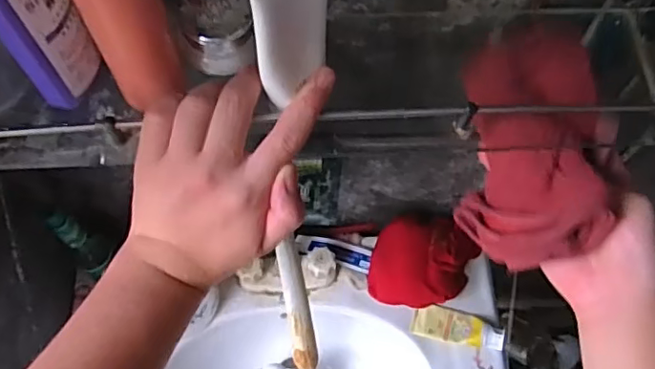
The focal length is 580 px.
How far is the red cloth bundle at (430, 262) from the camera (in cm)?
78.0
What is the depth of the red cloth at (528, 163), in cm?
42.8
